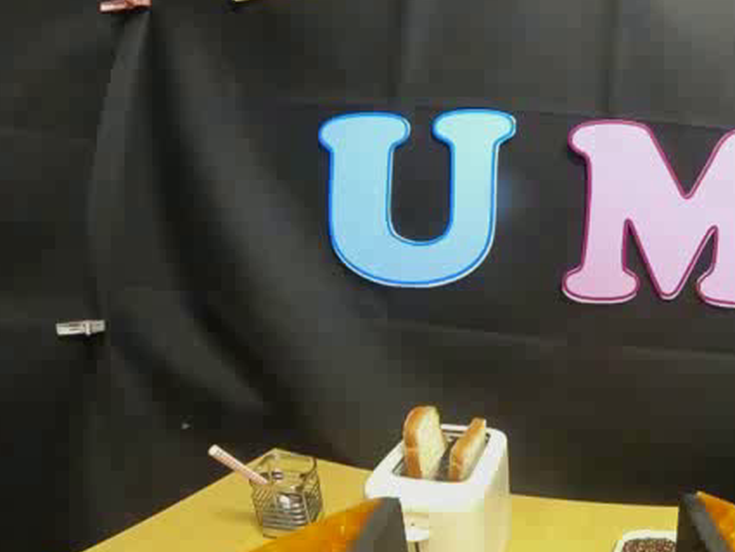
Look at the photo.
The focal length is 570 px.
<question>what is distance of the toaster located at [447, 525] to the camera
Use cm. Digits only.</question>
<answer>46.4</answer>
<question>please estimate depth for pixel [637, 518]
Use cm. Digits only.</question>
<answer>61.2</answer>
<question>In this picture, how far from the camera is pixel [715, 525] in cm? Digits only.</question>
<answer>10.5</answer>
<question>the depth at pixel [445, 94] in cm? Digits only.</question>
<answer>79.5</answer>
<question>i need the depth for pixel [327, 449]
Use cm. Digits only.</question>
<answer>89.8</answer>
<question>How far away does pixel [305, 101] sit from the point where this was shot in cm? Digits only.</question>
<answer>86.9</answer>
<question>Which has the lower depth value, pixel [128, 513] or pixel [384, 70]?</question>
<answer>pixel [384, 70]</answer>
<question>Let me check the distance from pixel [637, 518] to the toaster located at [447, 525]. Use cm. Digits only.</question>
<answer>32.6</answer>
